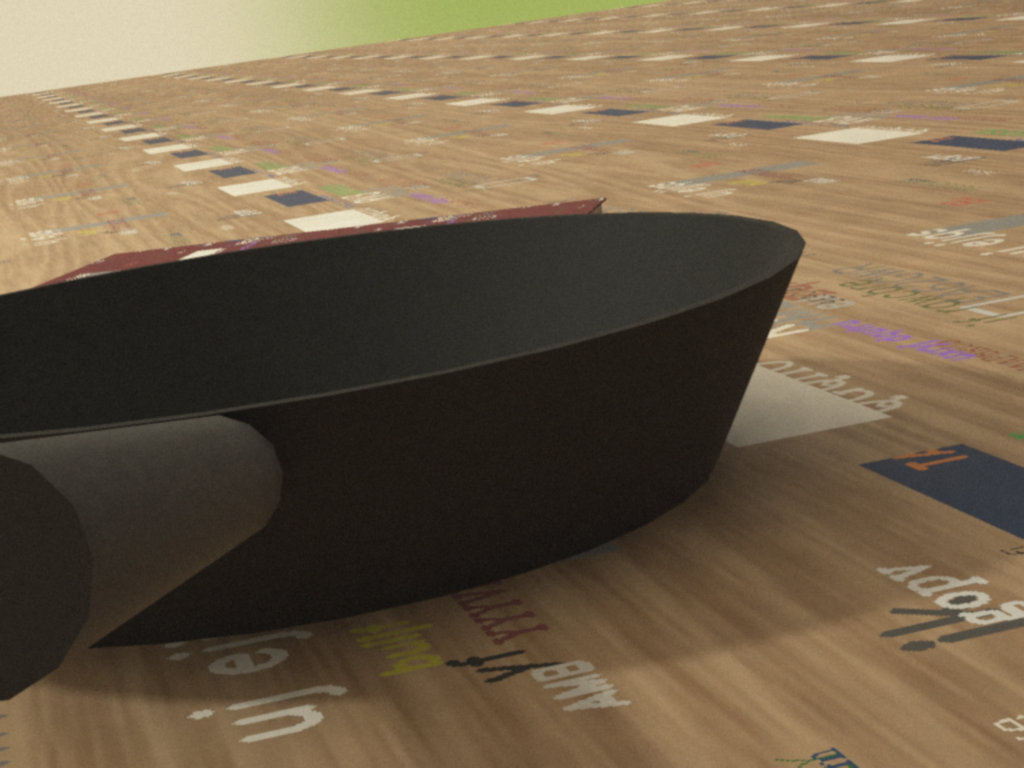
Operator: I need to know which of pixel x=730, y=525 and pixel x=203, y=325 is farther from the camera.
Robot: pixel x=203, y=325
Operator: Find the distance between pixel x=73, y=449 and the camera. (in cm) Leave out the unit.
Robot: 20.0
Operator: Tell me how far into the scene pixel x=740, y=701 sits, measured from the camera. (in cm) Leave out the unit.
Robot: 30.6
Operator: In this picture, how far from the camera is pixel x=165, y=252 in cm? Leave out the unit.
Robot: 87.7
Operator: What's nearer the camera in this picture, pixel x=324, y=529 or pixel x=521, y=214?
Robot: pixel x=324, y=529
